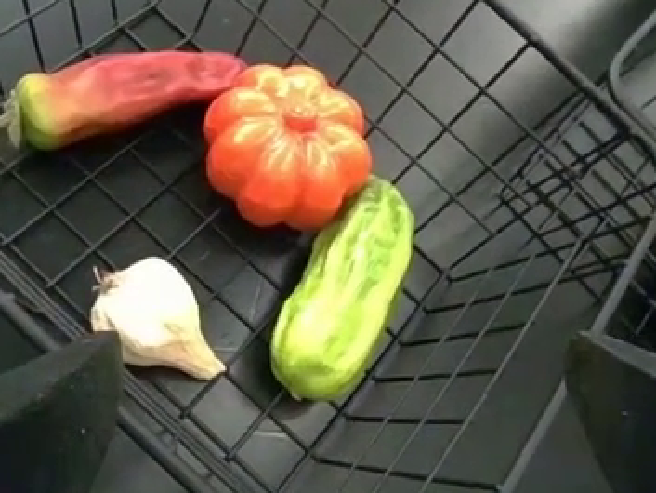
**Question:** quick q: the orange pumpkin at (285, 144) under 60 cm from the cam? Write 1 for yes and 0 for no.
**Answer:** 1

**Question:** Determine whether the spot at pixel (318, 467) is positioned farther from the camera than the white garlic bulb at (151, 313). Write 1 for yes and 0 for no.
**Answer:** 1

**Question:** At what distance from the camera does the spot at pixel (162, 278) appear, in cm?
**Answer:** 24.7

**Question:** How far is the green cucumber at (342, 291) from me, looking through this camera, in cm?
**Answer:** 26.3

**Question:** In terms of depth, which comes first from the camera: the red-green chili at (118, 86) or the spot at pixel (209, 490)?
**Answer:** spot at pixel (209, 490)

